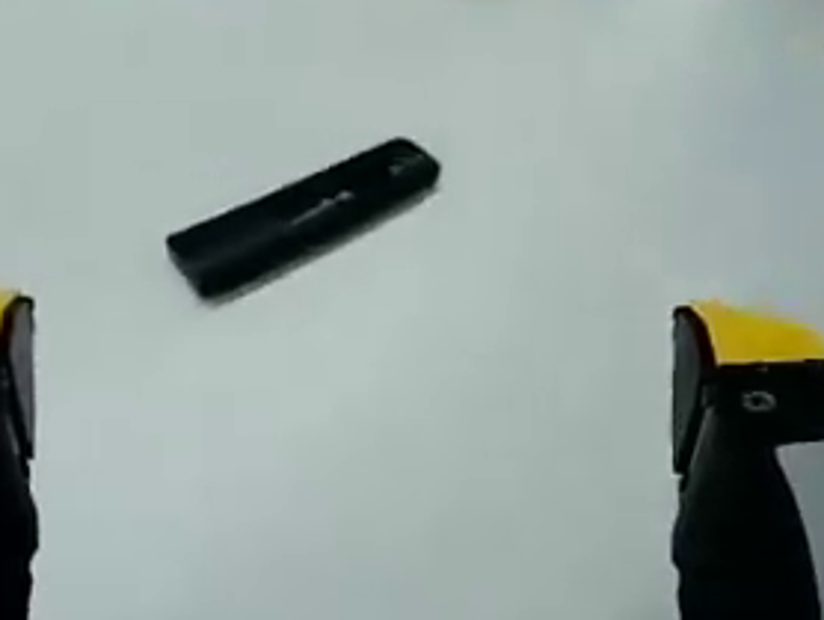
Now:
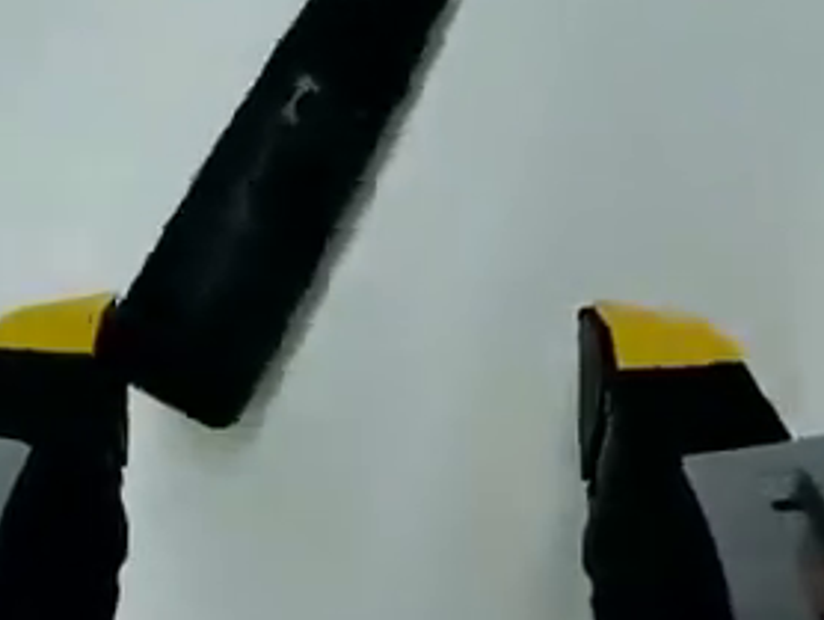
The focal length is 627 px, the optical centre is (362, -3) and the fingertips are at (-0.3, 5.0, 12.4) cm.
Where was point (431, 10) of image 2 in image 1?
[415, 188]
